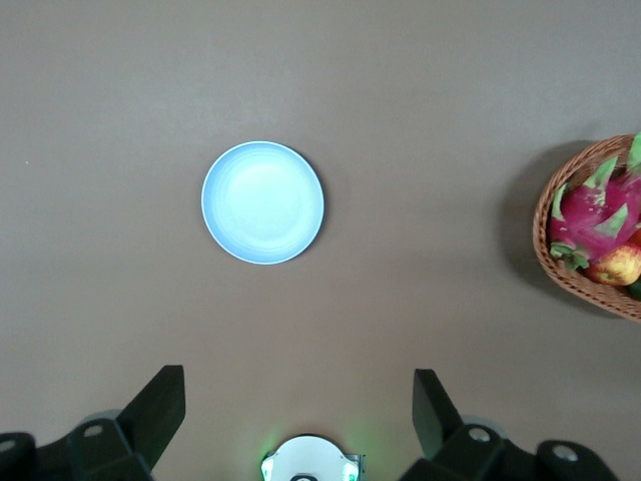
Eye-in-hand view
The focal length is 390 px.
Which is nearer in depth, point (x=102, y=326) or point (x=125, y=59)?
point (x=125, y=59)

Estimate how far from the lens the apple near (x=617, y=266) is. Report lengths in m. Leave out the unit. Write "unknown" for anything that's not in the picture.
0.552

